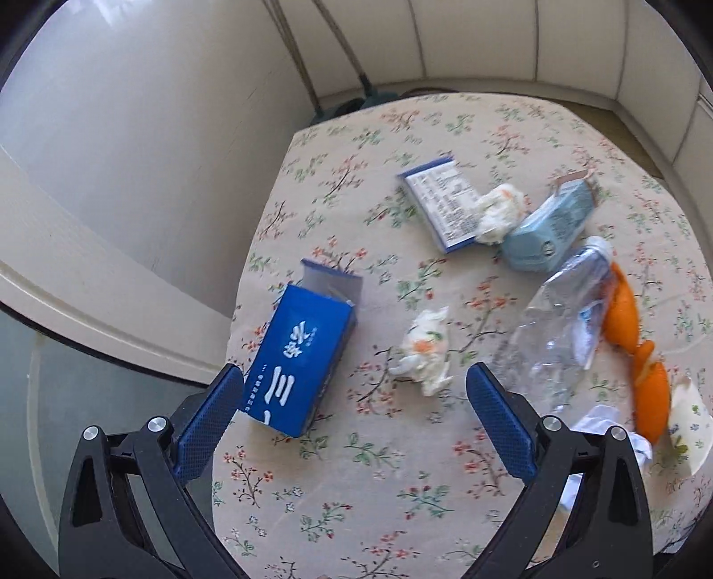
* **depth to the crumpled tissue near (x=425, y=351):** 7.0in
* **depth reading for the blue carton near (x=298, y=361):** 7.3in
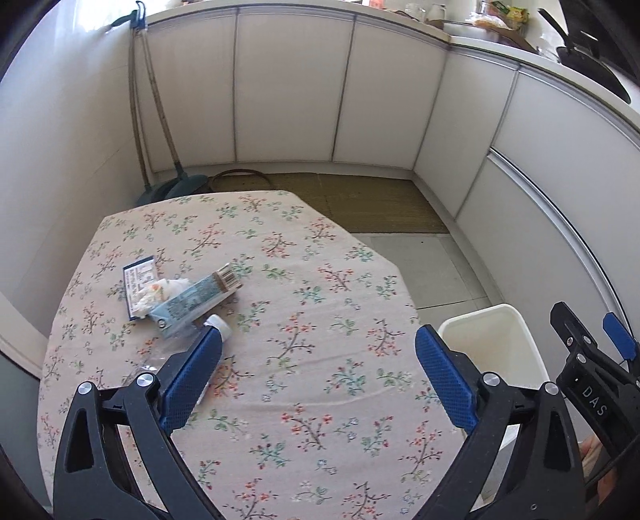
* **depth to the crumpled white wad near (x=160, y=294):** 10.3in
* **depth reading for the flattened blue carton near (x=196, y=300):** 10.3in
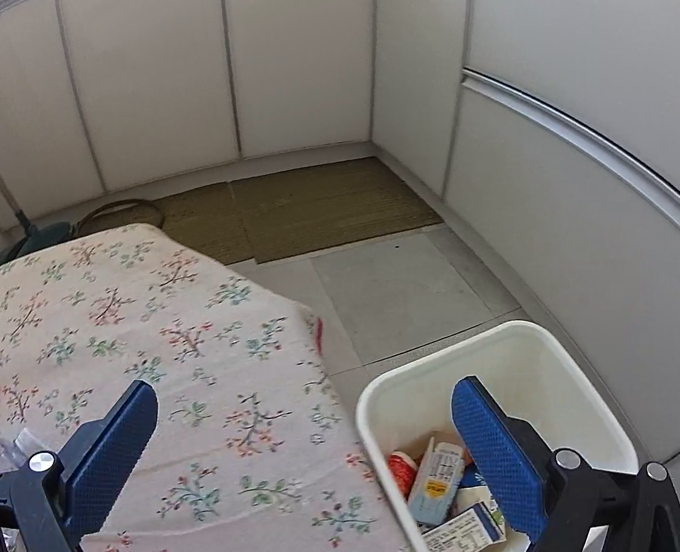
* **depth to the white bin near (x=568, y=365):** 12.3in
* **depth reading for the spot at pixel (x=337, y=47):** 34.2in
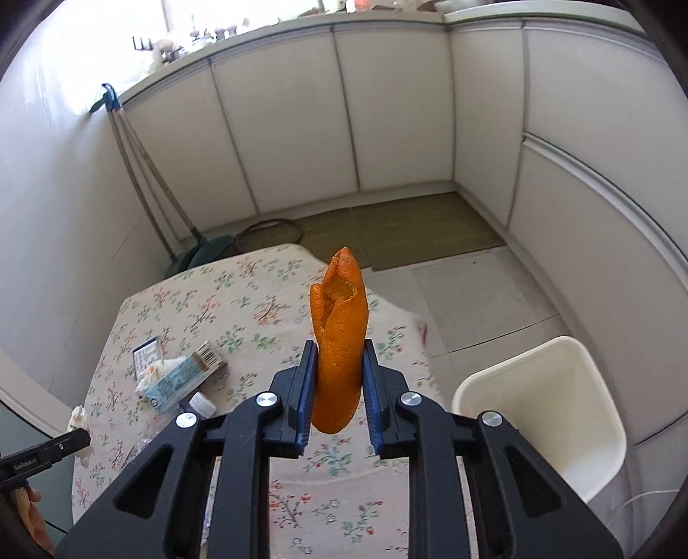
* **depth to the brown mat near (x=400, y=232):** 36.0in
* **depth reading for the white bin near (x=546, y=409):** 12.4in
